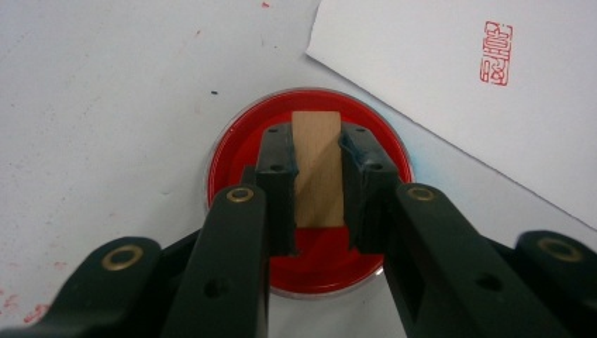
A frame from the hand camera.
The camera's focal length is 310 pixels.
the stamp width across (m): 0.013
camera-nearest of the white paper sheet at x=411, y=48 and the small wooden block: small wooden block
